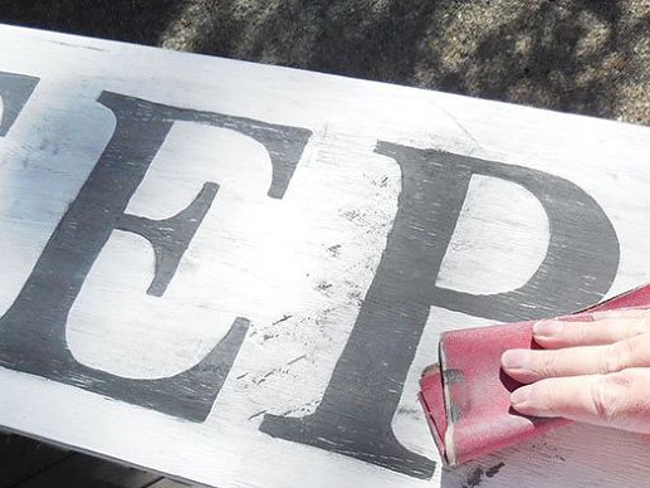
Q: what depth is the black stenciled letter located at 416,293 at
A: approximately 604 mm
